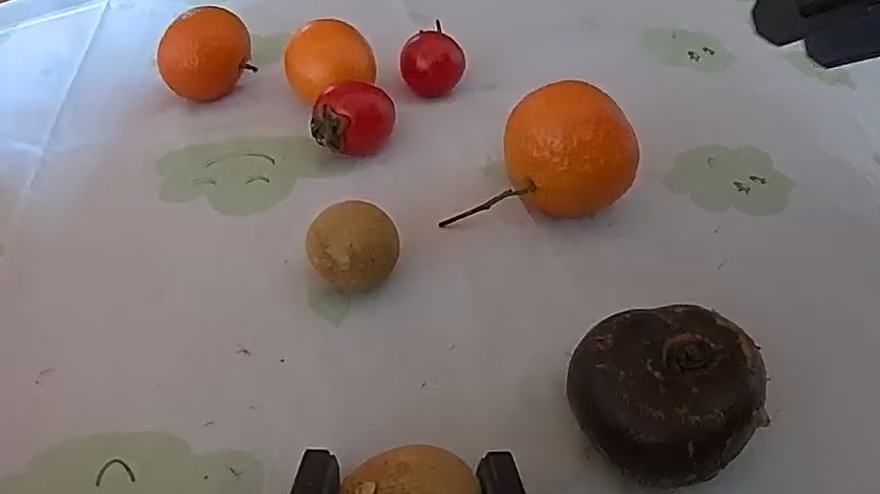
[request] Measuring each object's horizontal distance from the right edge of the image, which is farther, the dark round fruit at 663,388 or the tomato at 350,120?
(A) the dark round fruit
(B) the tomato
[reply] B
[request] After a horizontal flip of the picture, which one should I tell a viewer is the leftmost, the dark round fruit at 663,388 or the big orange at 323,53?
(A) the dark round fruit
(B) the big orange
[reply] A
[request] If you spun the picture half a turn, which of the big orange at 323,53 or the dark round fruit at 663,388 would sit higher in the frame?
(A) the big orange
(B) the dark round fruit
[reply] B
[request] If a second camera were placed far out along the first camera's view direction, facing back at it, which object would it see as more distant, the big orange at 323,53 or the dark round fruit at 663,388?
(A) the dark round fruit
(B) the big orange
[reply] A
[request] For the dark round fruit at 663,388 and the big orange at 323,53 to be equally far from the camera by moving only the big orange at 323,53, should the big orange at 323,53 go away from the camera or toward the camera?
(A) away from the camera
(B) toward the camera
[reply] B
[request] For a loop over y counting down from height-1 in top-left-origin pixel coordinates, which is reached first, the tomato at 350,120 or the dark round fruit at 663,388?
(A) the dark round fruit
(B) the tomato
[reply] A
